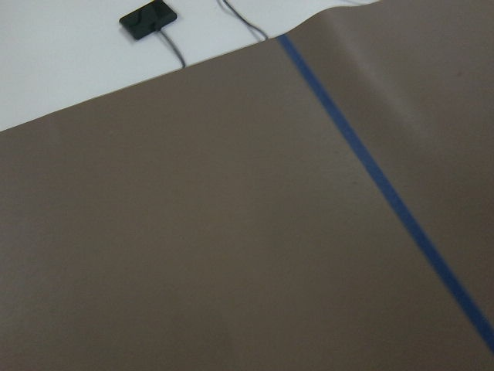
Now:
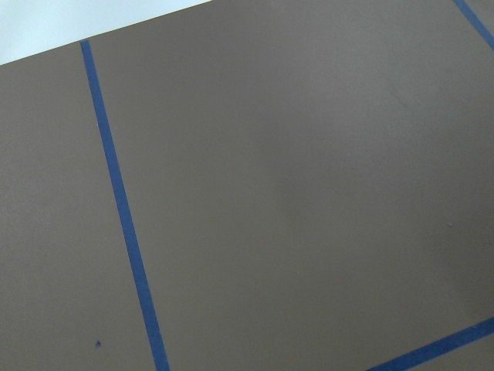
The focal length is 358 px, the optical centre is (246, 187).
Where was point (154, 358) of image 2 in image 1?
out of view
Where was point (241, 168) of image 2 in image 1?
out of view
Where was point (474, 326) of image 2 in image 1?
out of view
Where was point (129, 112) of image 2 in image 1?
out of view
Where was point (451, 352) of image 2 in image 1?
out of view
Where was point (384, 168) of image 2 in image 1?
out of view
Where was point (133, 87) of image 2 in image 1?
out of view
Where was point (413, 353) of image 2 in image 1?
out of view
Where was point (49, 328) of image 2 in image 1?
out of view
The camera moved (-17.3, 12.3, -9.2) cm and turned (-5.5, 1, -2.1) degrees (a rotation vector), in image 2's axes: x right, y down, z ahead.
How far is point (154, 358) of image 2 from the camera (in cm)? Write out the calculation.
In image 1: out of view, so can't triangulate
Depth ≈ 28.1 cm
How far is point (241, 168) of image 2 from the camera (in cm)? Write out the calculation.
In image 1: out of view, so can't triangulate
Depth ≈ 33.6 cm
